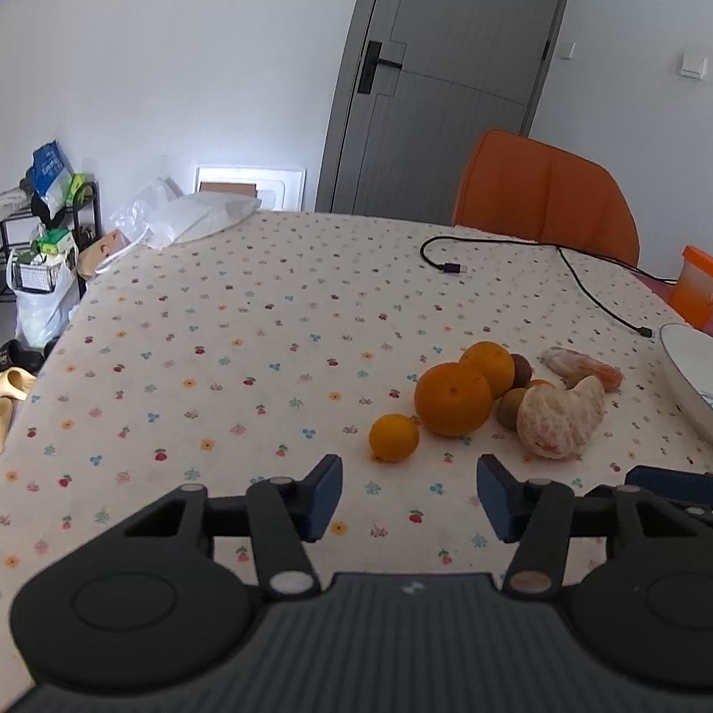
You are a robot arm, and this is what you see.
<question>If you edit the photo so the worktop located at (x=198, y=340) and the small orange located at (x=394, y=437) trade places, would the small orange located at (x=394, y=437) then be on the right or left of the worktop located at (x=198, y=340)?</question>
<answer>left</answer>
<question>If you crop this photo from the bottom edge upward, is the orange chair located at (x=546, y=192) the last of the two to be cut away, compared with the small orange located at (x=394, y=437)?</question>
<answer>yes</answer>
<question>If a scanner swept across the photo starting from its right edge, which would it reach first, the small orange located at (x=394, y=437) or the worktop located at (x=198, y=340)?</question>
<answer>the small orange</answer>
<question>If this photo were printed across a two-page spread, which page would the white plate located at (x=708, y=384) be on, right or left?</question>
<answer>right</answer>
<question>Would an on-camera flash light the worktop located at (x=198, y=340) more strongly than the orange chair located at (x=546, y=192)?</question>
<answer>yes</answer>
